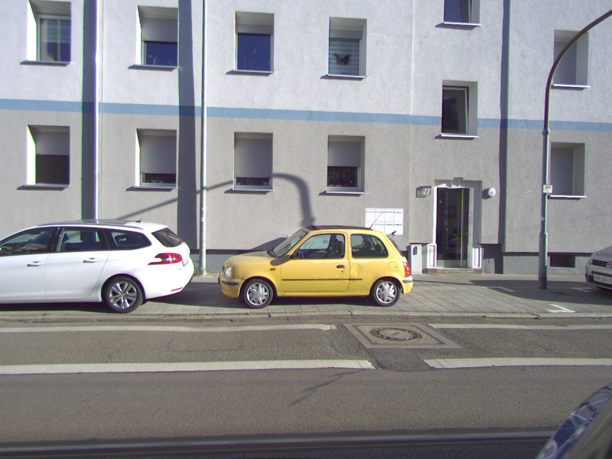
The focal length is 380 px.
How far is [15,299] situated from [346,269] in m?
5.56

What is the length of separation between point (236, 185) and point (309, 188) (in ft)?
6.51

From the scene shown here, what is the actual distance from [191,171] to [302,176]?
115 inches

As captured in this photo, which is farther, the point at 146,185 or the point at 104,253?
the point at 146,185

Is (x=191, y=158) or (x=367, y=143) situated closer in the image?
(x=191, y=158)

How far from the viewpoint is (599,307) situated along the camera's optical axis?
749cm

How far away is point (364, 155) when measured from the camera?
1058 cm

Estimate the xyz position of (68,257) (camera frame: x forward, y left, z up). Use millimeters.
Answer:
(5970, 3911, -454)

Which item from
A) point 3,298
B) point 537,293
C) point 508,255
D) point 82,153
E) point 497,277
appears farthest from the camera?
point 508,255

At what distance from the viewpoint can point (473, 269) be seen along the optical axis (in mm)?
11088

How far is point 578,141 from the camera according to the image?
461 inches

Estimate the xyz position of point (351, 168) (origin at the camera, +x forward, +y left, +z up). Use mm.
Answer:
(10919, -1281, 1678)

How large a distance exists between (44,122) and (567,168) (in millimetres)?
14539

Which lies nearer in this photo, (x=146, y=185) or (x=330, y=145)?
(x=146, y=185)

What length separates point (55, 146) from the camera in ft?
31.3

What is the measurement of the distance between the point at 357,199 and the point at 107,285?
6613mm

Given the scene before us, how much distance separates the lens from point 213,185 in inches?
386

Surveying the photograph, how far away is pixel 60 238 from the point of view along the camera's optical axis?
6.09m

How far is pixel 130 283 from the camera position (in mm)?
6115

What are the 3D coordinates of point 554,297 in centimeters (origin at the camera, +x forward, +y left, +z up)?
(828, -511, -134)

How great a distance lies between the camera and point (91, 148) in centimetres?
934

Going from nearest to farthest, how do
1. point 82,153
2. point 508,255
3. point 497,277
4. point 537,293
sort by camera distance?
point 537,293 < point 82,153 < point 497,277 < point 508,255

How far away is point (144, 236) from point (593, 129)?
40.5 feet
